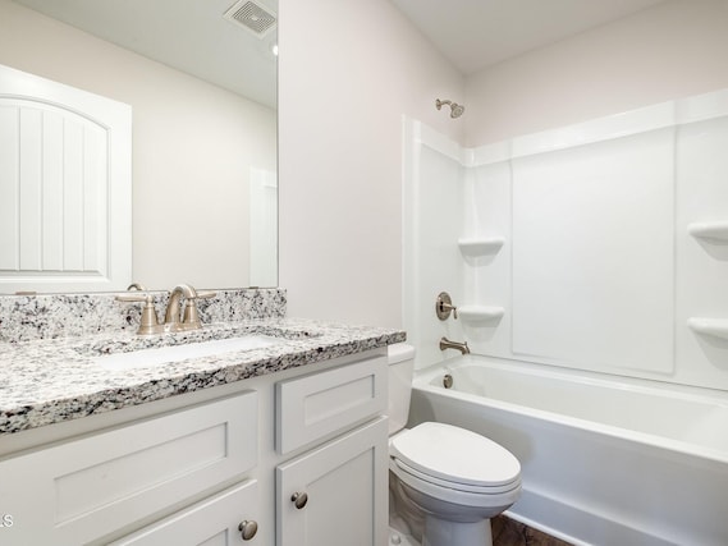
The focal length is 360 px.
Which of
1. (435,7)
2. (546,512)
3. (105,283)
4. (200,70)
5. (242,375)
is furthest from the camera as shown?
(435,7)

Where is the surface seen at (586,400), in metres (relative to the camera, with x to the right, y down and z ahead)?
(1.24, 0.71, 1.95)

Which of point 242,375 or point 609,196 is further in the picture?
point 609,196

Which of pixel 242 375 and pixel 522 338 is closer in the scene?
pixel 242 375

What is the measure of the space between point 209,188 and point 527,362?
80.0 inches

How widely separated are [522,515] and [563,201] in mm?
1666

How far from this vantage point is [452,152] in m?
2.33

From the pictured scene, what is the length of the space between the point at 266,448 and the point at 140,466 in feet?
0.74

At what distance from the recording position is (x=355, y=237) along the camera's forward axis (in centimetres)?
170

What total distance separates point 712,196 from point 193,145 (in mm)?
2288

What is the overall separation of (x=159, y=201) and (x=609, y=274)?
7.06 feet

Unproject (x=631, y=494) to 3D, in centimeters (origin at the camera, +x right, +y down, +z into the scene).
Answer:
(100, 82, 131)

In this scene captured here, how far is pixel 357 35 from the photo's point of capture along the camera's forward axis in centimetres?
171

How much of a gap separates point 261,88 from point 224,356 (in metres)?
1.04

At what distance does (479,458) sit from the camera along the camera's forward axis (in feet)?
4.17

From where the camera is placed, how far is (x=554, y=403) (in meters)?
2.06

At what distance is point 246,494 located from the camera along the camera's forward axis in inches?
26.3

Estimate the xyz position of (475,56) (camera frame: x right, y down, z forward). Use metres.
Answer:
(0.73, -1.42, 2.35)

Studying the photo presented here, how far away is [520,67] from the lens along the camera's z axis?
232cm

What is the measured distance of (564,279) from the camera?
6.88 ft

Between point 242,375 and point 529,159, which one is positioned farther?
point 529,159

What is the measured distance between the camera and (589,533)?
4.63 ft

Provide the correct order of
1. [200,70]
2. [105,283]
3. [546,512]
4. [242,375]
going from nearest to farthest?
[242,375] < [105,283] < [200,70] < [546,512]
